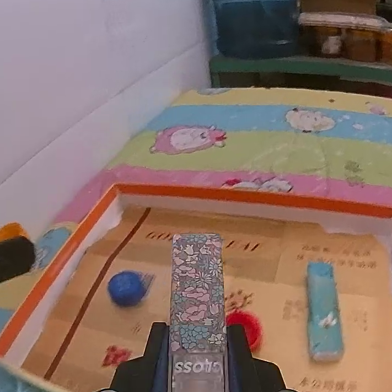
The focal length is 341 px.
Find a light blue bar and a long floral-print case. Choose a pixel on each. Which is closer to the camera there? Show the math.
Light blue bar: at (324, 311), depth ≈ 23.3 cm
Long floral-print case: at (198, 309), depth ≈ 11.8 cm
Compare the depths: 11.8 < 23.3
Closer to the camera: long floral-print case
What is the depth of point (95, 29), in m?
0.419
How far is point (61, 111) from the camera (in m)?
0.394
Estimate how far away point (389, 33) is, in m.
0.753
